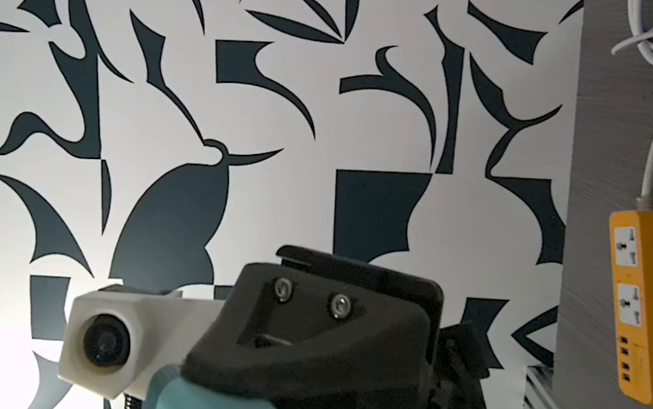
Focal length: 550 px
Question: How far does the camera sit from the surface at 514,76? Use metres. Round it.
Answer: From the viewpoint of this photo, the surface at 514,76 is 0.75 m away.

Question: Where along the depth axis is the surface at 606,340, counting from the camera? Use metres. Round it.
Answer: Relative to the camera, the surface at 606,340 sits at a depth of 0.65 m.

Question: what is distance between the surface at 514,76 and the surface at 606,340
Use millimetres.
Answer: The real-world distance between the surface at 514,76 and the surface at 606,340 is approximately 319 mm.

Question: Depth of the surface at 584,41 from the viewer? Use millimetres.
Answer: Looking through the camera, the surface at 584,41 is about 677 mm away.

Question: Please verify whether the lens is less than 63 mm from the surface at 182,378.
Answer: No.

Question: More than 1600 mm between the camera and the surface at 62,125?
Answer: No.

